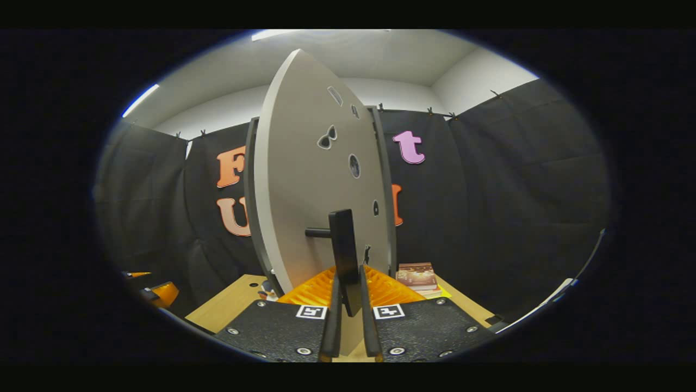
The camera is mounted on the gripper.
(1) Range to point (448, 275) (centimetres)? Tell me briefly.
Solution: Approximately 94.0 cm.
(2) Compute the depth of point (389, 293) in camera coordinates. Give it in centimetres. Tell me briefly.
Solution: About 9.4 cm from the camera.
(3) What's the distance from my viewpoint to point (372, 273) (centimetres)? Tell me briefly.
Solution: Roughly 13.3 cm from the viewpoint.
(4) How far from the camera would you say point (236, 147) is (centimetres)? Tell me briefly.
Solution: Somewhere near 81.3 cm.
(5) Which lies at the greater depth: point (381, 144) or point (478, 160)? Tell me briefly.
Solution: Point (478, 160) is the more distant one.
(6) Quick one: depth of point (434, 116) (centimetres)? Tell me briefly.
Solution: Roughly 88.9 cm.
